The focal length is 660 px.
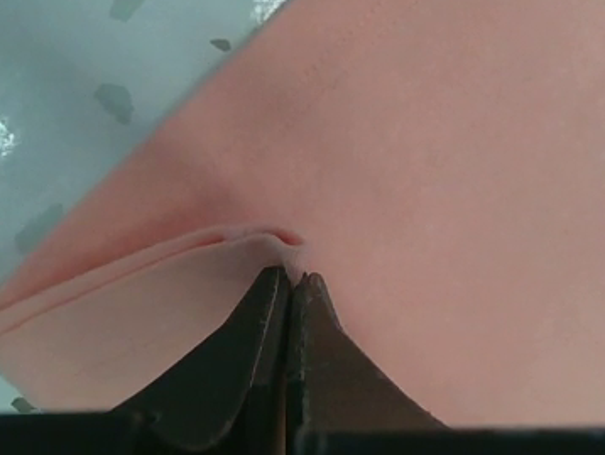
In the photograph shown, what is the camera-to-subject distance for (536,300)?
0.714 ft

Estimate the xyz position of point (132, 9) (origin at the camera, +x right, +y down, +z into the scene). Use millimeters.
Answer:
(-43, -55, 165)

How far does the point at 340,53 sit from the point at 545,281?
0.337 feet

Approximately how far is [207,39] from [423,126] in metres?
0.066

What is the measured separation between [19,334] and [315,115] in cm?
10.1

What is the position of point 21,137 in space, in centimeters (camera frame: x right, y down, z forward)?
(-7.2, -2.3, 17.1)

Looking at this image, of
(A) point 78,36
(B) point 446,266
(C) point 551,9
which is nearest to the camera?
(A) point 78,36

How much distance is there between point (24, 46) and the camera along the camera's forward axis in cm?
16.3

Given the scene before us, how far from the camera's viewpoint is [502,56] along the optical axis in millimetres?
187

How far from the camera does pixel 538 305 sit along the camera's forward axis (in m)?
0.218

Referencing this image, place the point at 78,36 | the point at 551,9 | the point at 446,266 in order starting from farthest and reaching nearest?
1. the point at 446,266
2. the point at 551,9
3. the point at 78,36

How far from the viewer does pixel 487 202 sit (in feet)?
0.663

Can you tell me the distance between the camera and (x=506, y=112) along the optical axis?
193 millimetres

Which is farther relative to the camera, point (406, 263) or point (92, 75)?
point (406, 263)

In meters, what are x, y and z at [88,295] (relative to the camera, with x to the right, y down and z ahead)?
(-0.059, 0.018, 0.185)

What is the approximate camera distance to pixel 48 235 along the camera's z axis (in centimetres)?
18.0

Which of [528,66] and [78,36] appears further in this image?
[528,66]

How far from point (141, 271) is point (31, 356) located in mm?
39

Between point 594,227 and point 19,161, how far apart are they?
0.175 meters

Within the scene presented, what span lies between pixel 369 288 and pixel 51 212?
0.094 meters

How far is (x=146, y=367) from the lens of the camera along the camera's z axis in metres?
0.196

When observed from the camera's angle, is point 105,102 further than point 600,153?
No

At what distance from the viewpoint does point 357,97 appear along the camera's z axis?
0.601 feet
